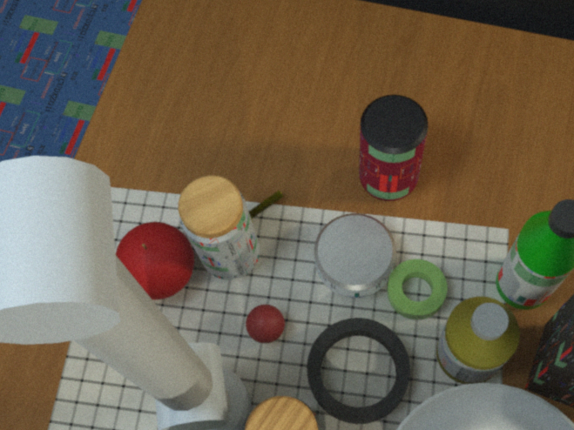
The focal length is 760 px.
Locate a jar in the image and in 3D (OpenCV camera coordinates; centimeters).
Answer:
(219, 226), at (-6.2, 1.1, 69.6)

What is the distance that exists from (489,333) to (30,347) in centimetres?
47.4

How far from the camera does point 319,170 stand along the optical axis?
86.2 cm

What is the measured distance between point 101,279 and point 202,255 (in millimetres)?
438

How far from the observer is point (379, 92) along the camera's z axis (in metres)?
0.894

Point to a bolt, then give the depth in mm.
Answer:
(265, 204), 838 mm

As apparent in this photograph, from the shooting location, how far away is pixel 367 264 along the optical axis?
0.778 meters

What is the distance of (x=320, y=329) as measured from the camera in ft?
2.596

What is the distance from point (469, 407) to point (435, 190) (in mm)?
246

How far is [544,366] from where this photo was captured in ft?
2.242

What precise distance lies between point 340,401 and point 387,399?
0.170 ft

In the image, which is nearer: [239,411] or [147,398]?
[239,411]

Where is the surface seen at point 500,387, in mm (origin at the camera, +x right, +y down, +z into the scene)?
(191, 155, 678)

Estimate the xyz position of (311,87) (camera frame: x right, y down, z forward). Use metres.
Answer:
(0.029, -0.151, 0.904)

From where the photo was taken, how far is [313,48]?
36.43 inches

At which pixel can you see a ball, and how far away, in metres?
[265,324], 0.758 metres

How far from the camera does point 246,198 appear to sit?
856 millimetres

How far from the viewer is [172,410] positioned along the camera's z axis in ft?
2.050
